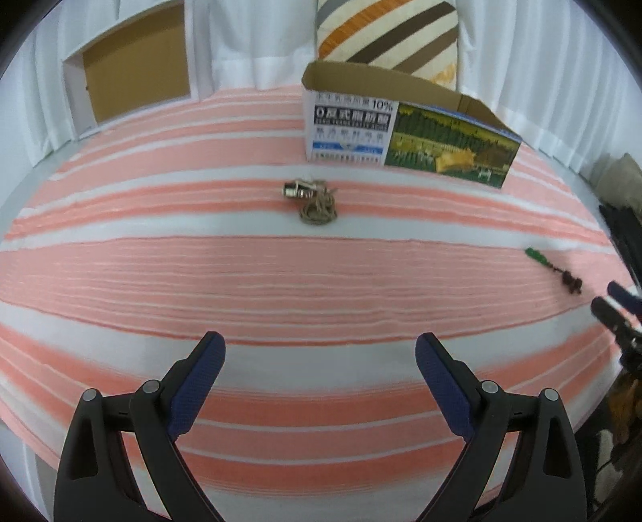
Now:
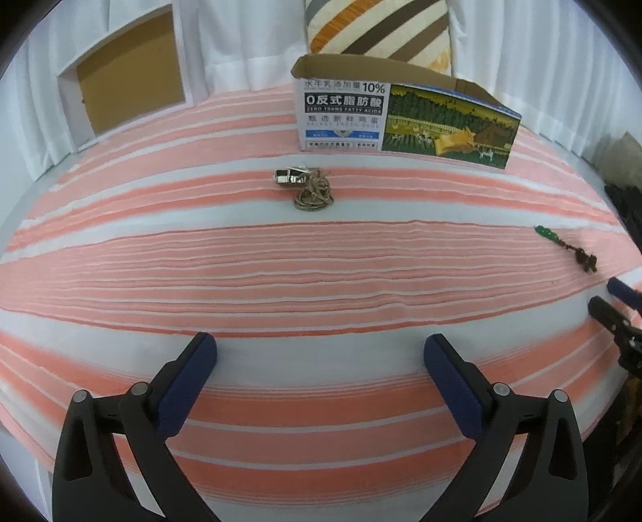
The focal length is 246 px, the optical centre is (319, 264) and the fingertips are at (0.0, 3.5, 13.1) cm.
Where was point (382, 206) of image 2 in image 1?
[383, 224]
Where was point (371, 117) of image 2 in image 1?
[377, 133]
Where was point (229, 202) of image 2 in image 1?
[236, 210]
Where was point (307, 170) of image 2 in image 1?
[314, 186]
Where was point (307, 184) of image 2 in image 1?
[313, 199]
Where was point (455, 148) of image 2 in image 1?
[455, 167]
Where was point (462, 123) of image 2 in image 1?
[464, 143]
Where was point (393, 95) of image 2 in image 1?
[400, 113]
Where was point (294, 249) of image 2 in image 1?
[299, 263]
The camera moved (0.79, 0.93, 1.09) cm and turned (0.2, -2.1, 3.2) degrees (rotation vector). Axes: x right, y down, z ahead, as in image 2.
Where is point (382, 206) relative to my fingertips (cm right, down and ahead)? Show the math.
Match in image 1: (383, 224)
Lens distortion: small
Corrected for the turn = (383, 224) rotated by (-0.2, 2.1, -3.2) degrees = (390, 221)
Disparity in y = 221 − 206 = 15 px
Pixels from centre = 221 − 264 = -43 px
Depth = (focal length × move down − pixels from centre × move ahead) ÷ disparity = (246 × 0.93 − (-43) × 1.09) ÷ 15 = (228.78 − (-46.87)) ÷ 15 = 275.65 ÷ 15 = 18.4 cm
Right of the camera ≈ 4.9 cm
Down from the camera ≈ -4.5 cm
From the fingertips = (right, down, depth) − fingertips = (4.9, -4.5, 18.4) − (0.0, 3.5, 13.1) = (4.9, -8.0, 5.3) cm
Between the fingers? no
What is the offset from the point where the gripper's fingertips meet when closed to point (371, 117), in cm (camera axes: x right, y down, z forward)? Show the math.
Match in image 1: (377, 133)
Lens distortion: too large to triangulate
Depth ≈ 20.7 cm
Right of the camera ≈ 5.0 cm
Down from the camera ≈ -14.4 cm
From the fingertips = (right, down, depth) − fingertips = (5.0, -14.4, 20.7) − (0.0, 3.5, 13.1) = (5.0, -17.9, 7.6) cm
Between the fingers? no
